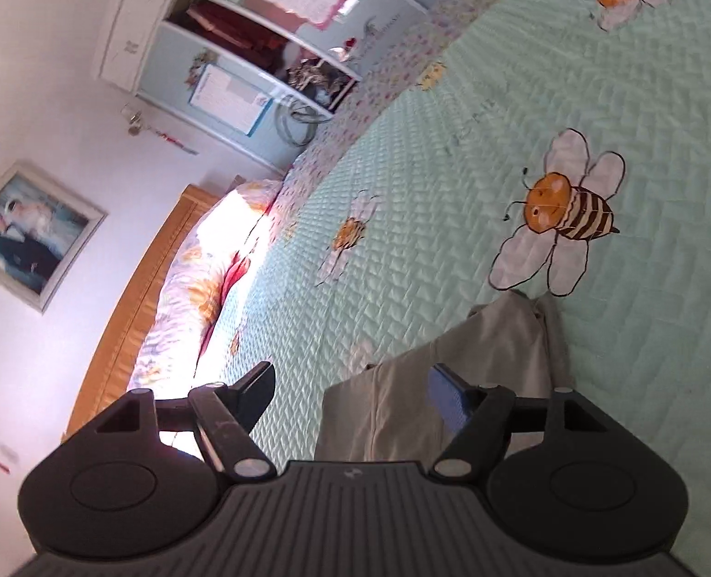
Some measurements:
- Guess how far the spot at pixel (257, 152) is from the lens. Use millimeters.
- I'd say 2644mm.
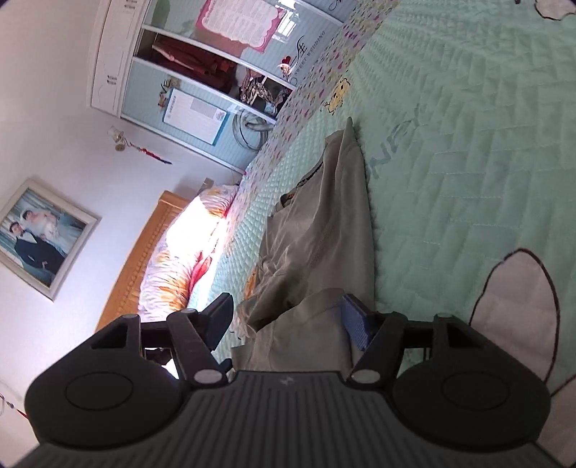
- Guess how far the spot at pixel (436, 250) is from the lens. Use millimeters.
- I'd say 112mm.
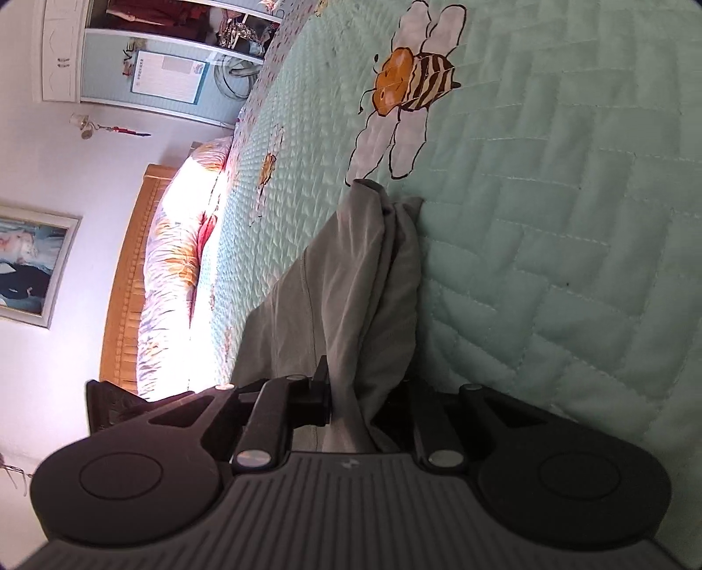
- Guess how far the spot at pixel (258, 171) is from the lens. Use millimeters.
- I'd say 586mm.
